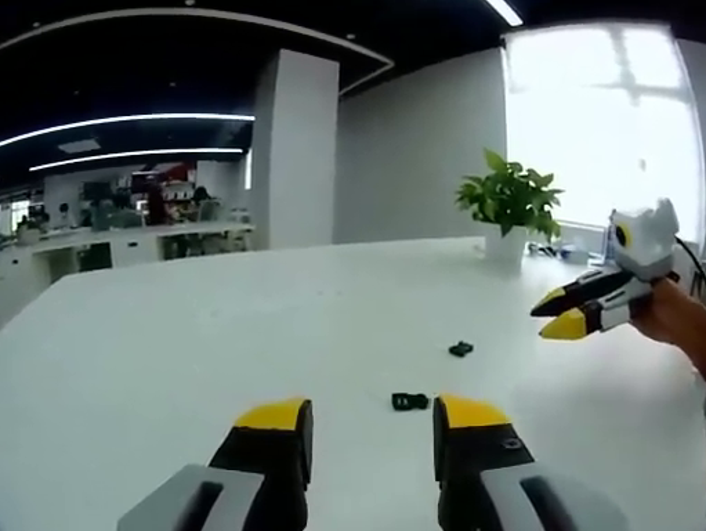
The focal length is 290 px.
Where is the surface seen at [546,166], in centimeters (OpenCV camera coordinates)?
(158.8, -81.3, 192.5)

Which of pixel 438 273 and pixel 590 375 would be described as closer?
pixel 590 375

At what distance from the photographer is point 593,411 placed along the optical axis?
17.4 cm

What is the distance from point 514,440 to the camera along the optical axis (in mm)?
64

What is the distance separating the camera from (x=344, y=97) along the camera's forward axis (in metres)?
3.86

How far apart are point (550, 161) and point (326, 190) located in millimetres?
2430

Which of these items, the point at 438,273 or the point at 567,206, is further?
the point at 567,206

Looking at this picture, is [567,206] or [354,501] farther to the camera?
[567,206]

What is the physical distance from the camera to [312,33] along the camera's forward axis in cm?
220.7

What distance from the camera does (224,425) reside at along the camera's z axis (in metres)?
0.17

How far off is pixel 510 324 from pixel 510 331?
3.0 cm

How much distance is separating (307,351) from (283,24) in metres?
3.01

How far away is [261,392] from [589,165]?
8.280 feet

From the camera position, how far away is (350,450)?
0.17 metres

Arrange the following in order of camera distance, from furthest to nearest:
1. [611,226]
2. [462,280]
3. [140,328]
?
1. [611,226]
2. [462,280]
3. [140,328]

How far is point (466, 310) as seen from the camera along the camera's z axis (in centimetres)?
43.7

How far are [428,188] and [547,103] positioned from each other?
1.51m

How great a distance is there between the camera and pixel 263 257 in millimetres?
815

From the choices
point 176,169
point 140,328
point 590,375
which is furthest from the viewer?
point 176,169

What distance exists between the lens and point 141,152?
3.89 m

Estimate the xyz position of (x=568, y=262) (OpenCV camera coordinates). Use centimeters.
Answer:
(85.8, -1.1, 93.6)

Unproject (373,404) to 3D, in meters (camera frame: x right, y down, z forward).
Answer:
(0.016, 0.112, 0.218)

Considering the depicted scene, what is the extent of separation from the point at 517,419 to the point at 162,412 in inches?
11.16
